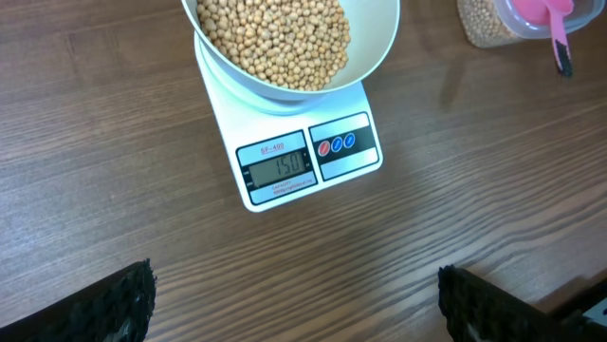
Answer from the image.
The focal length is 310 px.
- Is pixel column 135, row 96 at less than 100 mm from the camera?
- no
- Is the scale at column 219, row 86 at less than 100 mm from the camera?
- no
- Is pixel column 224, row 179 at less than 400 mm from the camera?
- yes
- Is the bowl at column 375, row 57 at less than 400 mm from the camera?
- yes
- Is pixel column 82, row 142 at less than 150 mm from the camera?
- no
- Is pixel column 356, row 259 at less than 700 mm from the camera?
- yes
